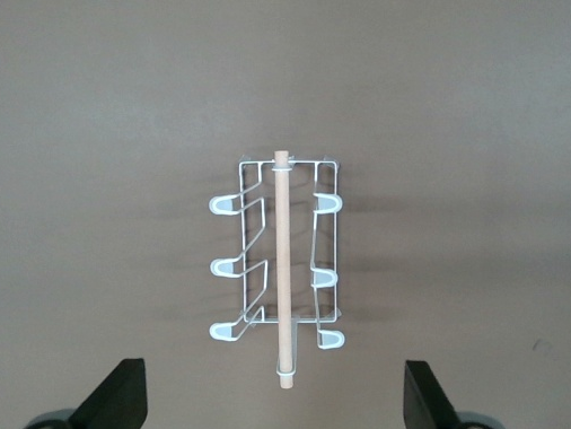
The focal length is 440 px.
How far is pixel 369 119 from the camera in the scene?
1.934 ft

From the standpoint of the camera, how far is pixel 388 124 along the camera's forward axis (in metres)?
0.589

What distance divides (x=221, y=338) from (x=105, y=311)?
10.23 inches

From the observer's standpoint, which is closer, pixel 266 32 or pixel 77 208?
pixel 266 32

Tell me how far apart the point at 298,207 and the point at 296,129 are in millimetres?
106

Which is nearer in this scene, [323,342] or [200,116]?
[323,342]

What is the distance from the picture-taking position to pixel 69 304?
650mm

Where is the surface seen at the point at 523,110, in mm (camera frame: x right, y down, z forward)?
(321, -141, 577)

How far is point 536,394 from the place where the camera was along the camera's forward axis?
632 millimetres

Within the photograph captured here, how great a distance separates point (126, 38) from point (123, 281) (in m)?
0.336

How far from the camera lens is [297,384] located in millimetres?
650

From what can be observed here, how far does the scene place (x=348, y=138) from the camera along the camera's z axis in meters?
0.595

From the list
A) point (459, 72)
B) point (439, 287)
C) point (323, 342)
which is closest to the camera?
point (323, 342)

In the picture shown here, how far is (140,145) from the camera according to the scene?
0.611m

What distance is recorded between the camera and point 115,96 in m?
0.604

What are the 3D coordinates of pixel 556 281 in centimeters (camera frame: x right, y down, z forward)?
(38.9, 9.6, 60.7)

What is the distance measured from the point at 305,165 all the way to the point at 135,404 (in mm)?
479
